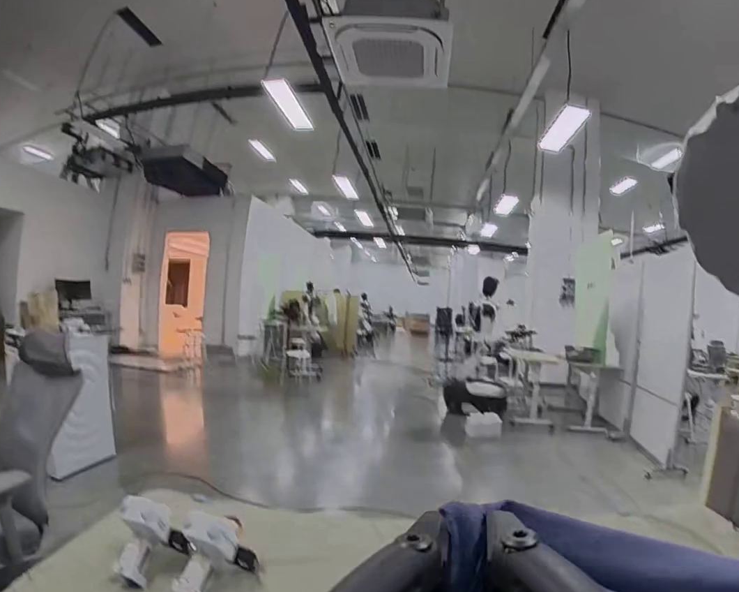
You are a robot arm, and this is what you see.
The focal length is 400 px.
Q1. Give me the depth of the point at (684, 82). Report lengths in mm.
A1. Maybe 4249 millimetres.

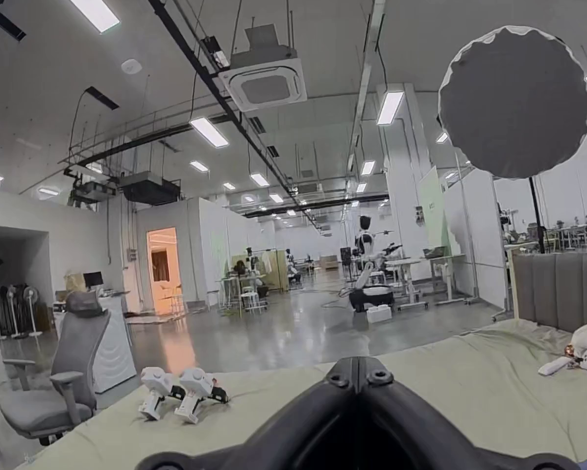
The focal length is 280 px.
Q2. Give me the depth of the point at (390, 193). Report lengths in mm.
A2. Maybe 6295 millimetres.

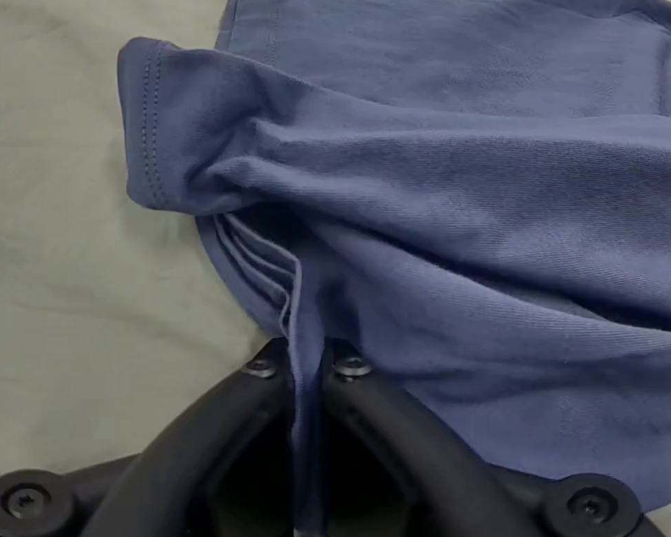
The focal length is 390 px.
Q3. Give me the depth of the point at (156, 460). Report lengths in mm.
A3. Maybe 64 millimetres.

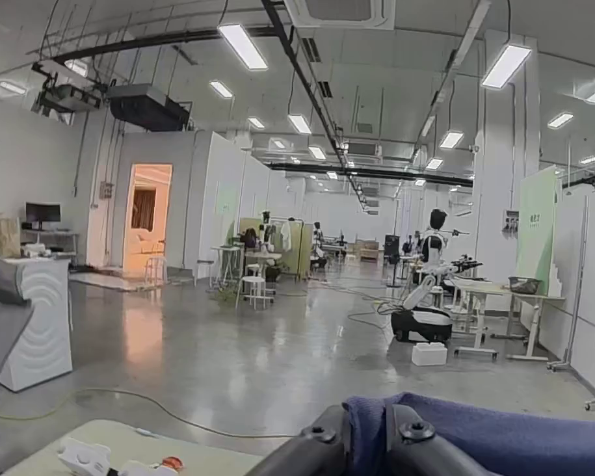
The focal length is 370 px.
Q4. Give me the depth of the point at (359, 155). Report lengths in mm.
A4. Maybe 7898 millimetres.

